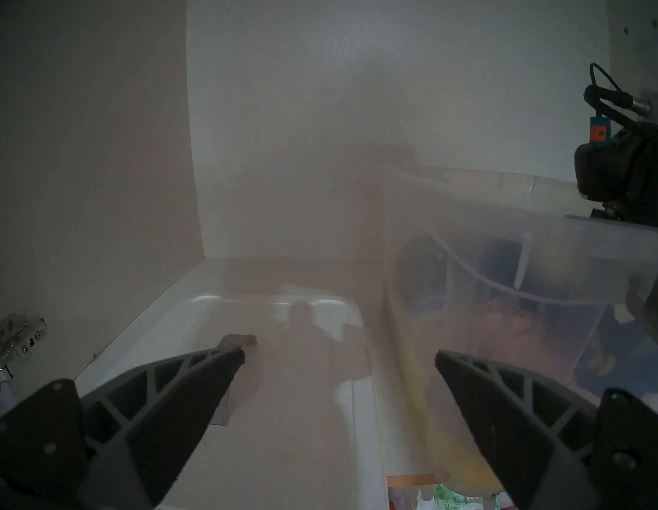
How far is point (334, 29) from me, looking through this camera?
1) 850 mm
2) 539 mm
2

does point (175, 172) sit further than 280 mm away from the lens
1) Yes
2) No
1

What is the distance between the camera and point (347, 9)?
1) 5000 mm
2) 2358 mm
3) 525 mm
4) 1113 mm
3

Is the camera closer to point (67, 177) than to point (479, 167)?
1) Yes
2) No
1

